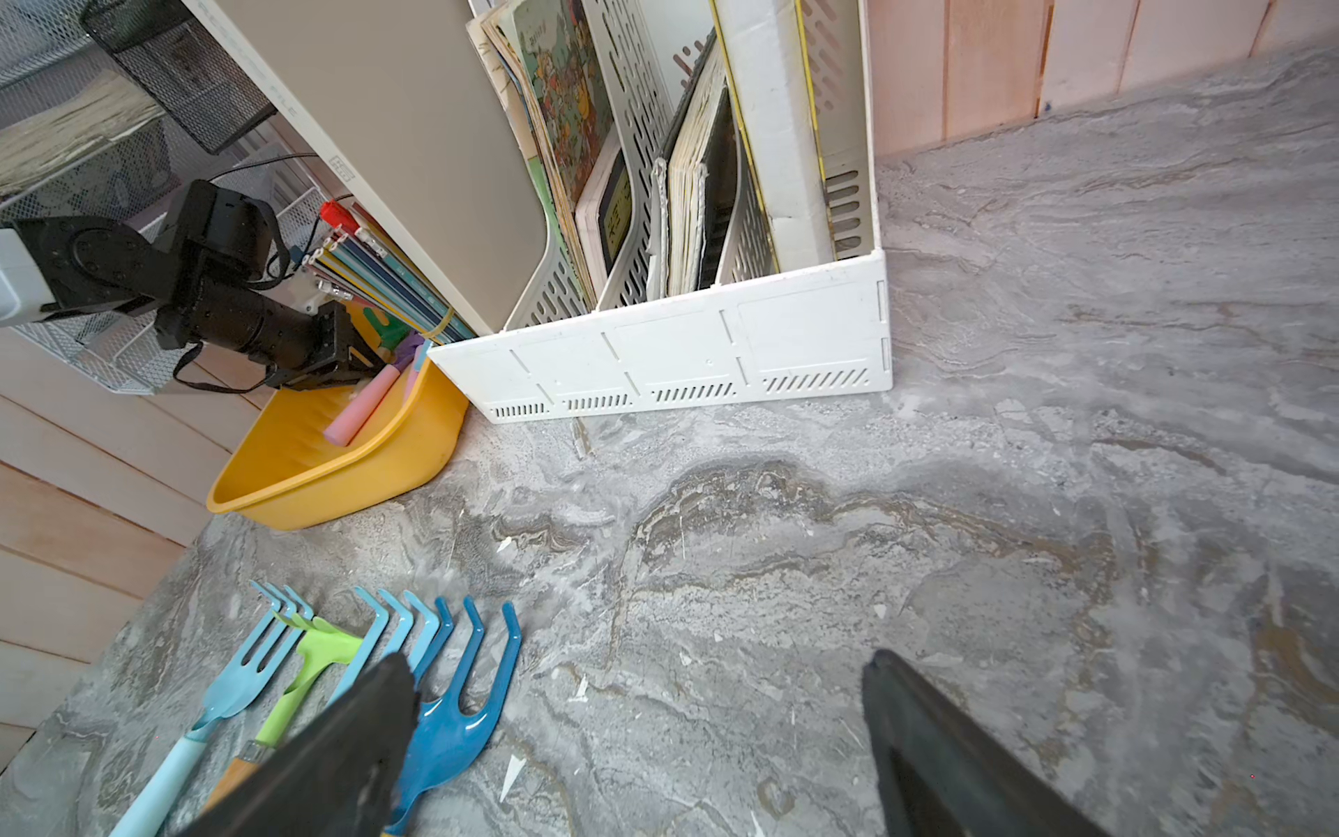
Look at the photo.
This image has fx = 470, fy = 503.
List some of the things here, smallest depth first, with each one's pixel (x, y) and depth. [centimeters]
- book: [761, 42]; 21.9 cm
- book: [697, 161]; 26.0 cm
- white file organizer: [824, 329]; 26.2 cm
- blue garden fork: [445, 741]; 26.3 cm
- book: [547, 46]; 26.5 cm
- book: [660, 209]; 27.5 cm
- book: [721, 192]; 28.2 cm
- book: [604, 210]; 31.7 cm
- blue garden fork: [265, 650]; 38.3 cm
- yellow plastic bin: [284, 474]; 49.8 cm
- black mesh basket: [160, 44]; 52.3 cm

